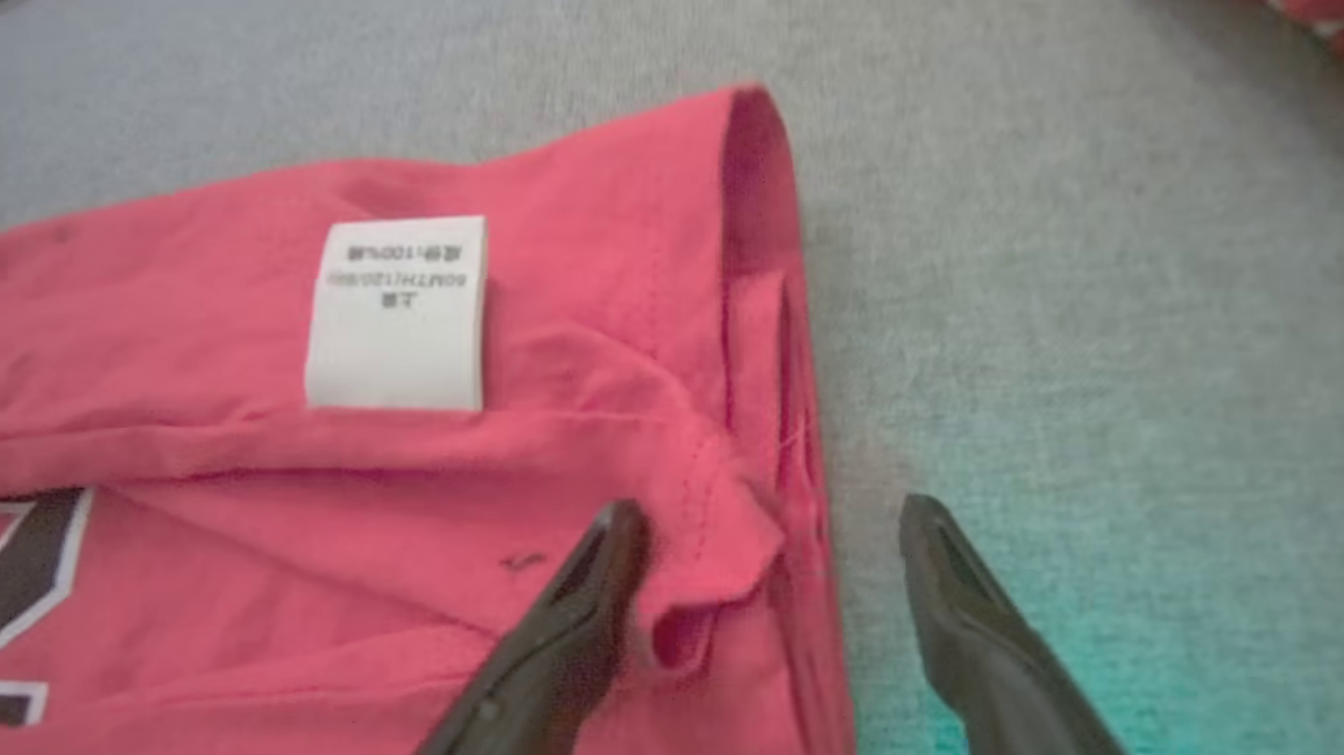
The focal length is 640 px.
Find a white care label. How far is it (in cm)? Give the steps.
Position in the image: (397, 314)
Endpoints: (393, 408), (398, 219)
Size in pixels = sqrt((398 - 393)^2 + (408 - 219)^2) = 189 px
Real size ≈ 3.0 cm
Depth = focal length * real size / size in pixels = 640 * 3.0 / 189 = 10.2 cm
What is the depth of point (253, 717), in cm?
9.7
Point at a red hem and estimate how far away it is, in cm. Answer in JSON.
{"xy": [760, 557], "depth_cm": 8.8}
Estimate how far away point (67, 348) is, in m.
0.119
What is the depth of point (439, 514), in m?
0.106
